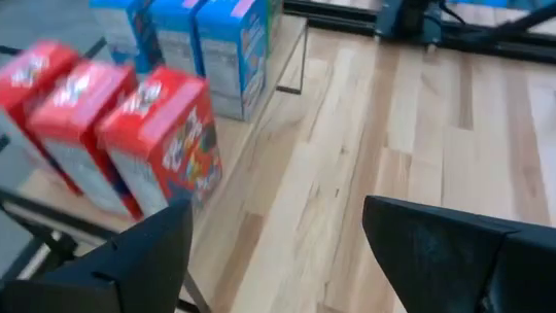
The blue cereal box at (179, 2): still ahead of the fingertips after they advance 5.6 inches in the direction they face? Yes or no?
yes

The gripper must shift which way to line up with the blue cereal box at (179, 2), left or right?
left

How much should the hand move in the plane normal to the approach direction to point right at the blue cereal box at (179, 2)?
left 2.8 inches; up 3.3 inches

